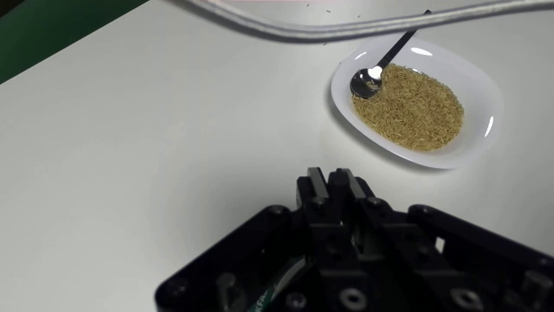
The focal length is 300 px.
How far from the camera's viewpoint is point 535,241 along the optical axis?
33.1cm

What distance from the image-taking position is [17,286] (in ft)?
0.94

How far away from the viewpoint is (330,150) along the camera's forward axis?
1.251 feet

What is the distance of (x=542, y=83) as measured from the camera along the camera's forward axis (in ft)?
1.50

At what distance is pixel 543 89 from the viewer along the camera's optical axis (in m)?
0.45

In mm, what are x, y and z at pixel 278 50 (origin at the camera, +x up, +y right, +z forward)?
(167, 10, 471)

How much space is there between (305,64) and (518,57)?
0.35m

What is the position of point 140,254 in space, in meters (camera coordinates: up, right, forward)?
(-0.102, -0.137, 0.306)

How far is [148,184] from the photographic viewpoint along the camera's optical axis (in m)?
0.35

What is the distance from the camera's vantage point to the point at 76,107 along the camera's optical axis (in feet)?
1.30

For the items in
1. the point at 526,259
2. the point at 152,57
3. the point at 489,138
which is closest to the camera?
the point at 526,259

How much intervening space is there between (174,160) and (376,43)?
33.8 centimetres

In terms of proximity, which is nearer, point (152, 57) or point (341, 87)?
point (341, 87)

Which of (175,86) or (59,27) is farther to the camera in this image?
(59,27)

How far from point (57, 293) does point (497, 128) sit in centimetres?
52.4

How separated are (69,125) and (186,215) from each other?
202 mm

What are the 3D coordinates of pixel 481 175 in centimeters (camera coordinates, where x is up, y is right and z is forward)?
(-2.5, 26.2, 37.1)

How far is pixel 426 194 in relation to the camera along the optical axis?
0.35 meters

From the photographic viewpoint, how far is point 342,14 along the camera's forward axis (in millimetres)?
526

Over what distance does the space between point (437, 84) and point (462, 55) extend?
10.3 centimetres

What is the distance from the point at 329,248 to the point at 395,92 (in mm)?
384

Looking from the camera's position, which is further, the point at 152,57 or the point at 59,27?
the point at 59,27

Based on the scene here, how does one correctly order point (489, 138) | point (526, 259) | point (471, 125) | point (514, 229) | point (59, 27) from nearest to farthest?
point (526, 259), point (514, 229), point (489, 138), point (471, 125), point (59, 27)
